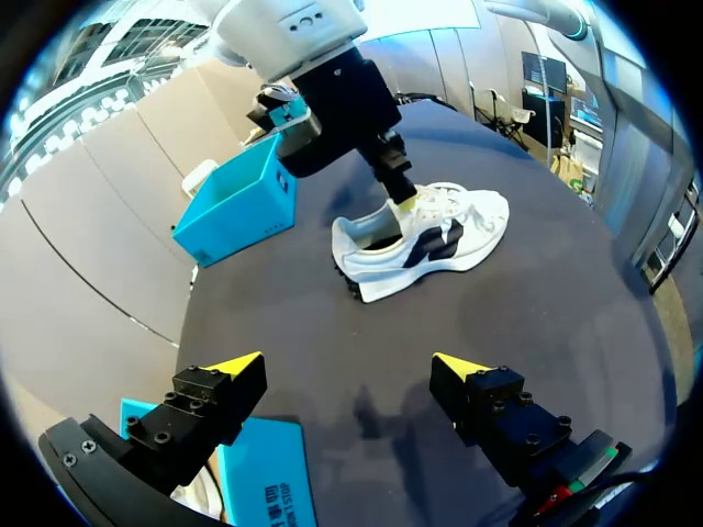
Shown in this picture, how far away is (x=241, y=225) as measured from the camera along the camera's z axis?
1.590ft

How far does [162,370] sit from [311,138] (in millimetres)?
1717

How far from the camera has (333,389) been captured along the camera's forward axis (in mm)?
277

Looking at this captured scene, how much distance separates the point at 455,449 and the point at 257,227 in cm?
54.8

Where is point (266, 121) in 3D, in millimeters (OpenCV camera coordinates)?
(-707, -1255, 1592)

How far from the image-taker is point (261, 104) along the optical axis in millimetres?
1437

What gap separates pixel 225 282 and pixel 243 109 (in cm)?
244.3

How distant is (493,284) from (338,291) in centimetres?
23.8

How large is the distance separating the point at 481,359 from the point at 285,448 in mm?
259

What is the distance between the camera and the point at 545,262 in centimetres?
26.7

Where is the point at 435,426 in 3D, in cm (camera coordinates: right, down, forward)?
(9.9, 18.1, 20.9)

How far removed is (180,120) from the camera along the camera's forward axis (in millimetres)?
1558

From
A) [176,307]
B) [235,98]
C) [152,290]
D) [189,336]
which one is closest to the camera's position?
[189,336]

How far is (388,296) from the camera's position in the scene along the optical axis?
0.33m

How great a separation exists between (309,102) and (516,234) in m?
0.36

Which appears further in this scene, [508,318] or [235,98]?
[235,98]

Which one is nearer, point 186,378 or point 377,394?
point 186,378

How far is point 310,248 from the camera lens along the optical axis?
45.3 cm

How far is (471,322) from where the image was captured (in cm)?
26.9

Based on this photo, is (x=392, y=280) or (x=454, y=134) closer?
(x=392, y=280)

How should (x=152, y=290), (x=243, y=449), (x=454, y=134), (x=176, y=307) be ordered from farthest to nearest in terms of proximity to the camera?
1. (x=176, y=307)
2. (x=152, y=290)
3. (x=454, y=134)
4. (x=243, y=449)

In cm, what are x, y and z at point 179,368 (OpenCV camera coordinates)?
(-38.0, 22.2, 38.1)

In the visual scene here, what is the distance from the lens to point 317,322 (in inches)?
13.70
